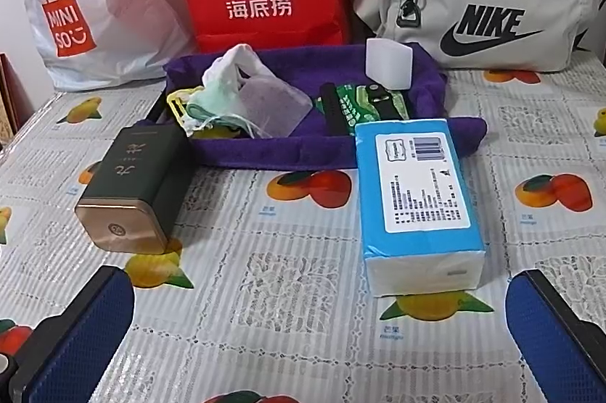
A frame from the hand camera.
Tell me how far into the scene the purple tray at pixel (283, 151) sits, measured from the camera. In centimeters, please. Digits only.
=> 45.2
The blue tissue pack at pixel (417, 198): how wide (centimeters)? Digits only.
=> 8.9
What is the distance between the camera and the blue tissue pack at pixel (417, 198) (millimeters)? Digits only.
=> 338
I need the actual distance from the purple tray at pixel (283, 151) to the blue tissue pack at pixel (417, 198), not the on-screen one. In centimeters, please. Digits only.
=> 16.4
